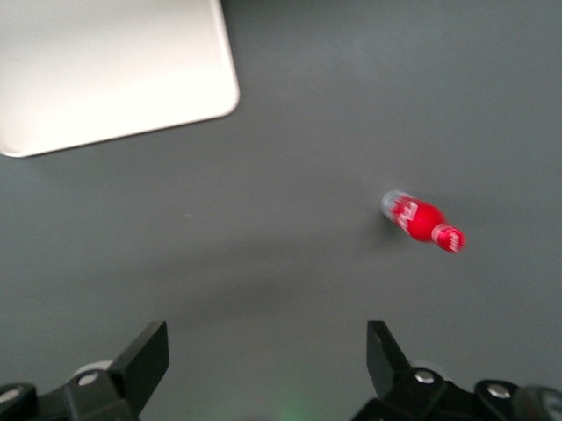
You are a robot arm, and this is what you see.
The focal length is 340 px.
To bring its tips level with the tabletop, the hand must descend 0.397m.
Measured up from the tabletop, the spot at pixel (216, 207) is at 0.000m.
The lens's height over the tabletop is 0.538m.
